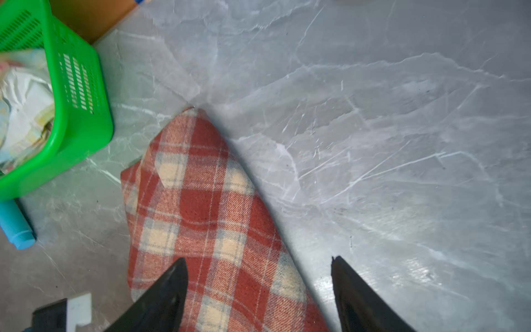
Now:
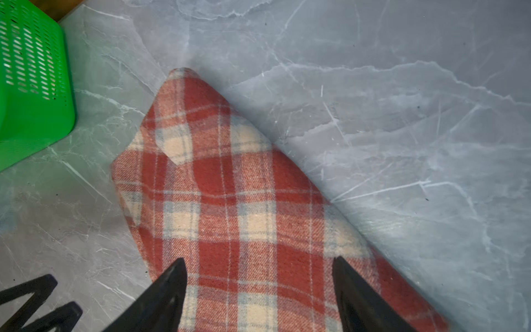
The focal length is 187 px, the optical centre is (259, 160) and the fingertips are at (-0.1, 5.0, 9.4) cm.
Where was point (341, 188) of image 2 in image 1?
[367, 167]
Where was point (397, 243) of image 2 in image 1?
[422, 209]
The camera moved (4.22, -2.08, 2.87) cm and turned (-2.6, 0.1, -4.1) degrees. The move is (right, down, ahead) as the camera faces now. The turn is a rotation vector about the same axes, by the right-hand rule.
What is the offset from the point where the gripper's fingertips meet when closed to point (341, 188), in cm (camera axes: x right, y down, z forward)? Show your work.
Same point in image 1: (367, 167)
Lens distortion: small
With the camera's turn undone = (367, 167) rotated by (2.6, -0.1, 4.1) degrees = (366, 166)
Shift in x = 366 - 341 = 25 px
Pixels from centre = 366 - 259 = 107 px
Depth = (focal length · move right - pixels from centre · move ahead) / shift = (187 · 4.22 - 107 · 2.87) / 25 = (789.14 - 307.09) / 25 = 482.05 / 25 = 19.3 cm
Right of the camera ≈ 8.5 cm
Down from the camera ≈ 2.7 cm
Offset = (right, down, depth) - fingertips = (8.5, 2.7, 19.3) - (-0.1, 5.0, 9.4) = (8.6, -2.3, 9.9) cm
Between the fingers? no
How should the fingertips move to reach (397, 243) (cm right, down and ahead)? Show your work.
Same point in image 1: (422, 209)
Lens distortion: small
With the camera's turn undone = (422, 209) rotated by (2.6, -0.1, 4.1) degrees = (416, 211)
Shift in y = 211 - 243 = -32 px
Pixels from centre = 211 - 160 = 51 px
Depth = (focal length · move down - pixels from centre · move ahead) / shift = (187 · (-2.08) - 51 · 2.87) / (-32) = (-388.96 - 146.37) / (-32) = -535.33 / (-32) = 16.7 cm
Right of the camera ≈ 12.4 cm
Down from the camera ≈ 7.0 cm
Offset = (right, down, depth) - fingertips = (12.4, 7.0, 16.7) - (-0.1, 5.0, 9.4) = (12.5, 2.0, 7.3) cm
Between the fingers? no
